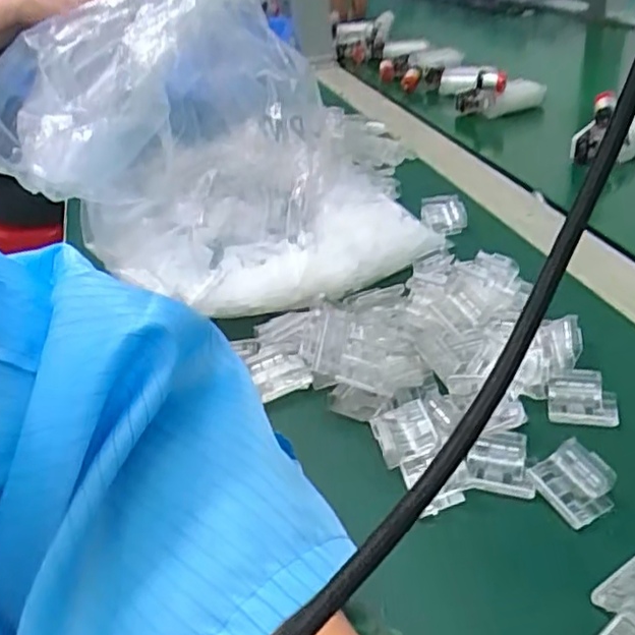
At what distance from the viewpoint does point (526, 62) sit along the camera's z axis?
119.6 cm

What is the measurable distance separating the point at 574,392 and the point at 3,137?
11.38 inches

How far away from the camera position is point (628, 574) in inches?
9.13

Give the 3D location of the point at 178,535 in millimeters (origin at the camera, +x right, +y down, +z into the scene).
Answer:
(-39, 61, 192)

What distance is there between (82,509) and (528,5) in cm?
113.1

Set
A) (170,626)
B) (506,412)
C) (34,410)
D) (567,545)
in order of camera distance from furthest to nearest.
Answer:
(506,412)
(567,545)
(34,410)
(170,626)

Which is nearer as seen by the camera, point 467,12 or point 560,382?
point 560,382

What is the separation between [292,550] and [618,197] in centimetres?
104.5

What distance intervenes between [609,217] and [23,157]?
38.88 inches

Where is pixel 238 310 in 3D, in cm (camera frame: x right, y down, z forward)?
(-4.4, -0.4, 38.2)

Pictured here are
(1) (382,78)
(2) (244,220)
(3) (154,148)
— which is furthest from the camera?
(1) (382,78)

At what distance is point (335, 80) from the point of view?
0.873 meters

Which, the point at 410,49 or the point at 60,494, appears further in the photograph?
the point at 410,49

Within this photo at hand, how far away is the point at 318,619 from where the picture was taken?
141 mm

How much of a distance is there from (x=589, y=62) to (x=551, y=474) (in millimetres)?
914

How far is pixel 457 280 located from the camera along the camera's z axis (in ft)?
1.204

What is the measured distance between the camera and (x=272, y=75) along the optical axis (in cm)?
39.2

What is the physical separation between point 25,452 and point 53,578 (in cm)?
3.5

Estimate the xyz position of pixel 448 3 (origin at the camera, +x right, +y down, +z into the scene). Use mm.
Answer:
(236, -566, 1225)

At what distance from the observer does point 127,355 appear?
0.647 ft

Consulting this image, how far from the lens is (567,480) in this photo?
268mm

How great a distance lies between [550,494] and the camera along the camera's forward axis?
26.3 cm

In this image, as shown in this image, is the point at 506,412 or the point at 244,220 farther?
the point at 244,220
